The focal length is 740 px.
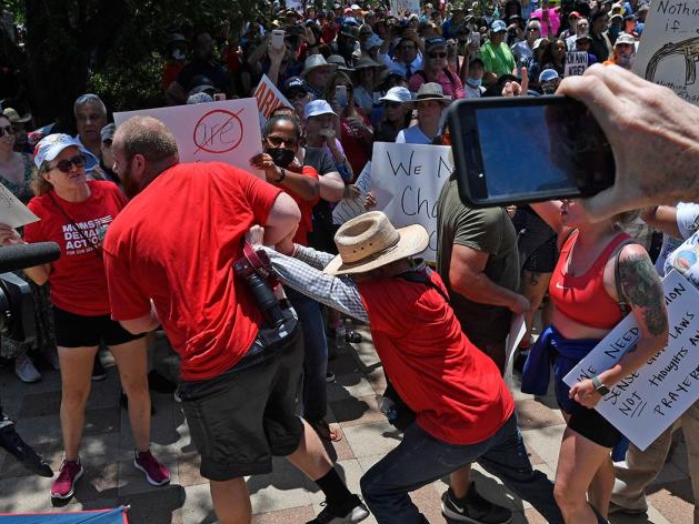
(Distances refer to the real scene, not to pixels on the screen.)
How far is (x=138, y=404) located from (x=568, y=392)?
2.32 meters

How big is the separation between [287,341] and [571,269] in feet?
3.94

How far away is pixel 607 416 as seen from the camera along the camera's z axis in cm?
284

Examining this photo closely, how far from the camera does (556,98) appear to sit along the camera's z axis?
1090mm

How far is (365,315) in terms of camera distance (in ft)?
9.54

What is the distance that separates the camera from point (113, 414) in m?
4.90

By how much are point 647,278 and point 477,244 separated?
102cm

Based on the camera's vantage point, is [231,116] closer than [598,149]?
No

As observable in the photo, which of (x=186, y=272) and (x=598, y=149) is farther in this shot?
(x=186, y=272)

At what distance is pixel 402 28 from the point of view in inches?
544

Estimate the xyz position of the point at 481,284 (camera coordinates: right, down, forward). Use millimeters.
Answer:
(653, 112, 3611)

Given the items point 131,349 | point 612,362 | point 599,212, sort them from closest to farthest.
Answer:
point 599,212
point 612,362
point 131,349

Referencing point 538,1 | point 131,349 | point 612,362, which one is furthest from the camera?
point 538,1

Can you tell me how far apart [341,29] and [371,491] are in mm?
14226

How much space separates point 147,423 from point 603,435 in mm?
2463

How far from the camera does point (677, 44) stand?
17.1 ft

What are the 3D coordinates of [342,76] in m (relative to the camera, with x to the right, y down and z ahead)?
(-0.07, -1.97, 7.83)

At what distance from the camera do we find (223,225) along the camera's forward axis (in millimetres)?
3011

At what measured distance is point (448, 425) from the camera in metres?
2.90

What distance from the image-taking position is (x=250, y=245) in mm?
3039

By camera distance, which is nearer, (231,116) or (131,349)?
(131,349)

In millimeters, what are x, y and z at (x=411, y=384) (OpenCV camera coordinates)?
(250, 492, 2941)

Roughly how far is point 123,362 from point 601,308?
8.19 ft
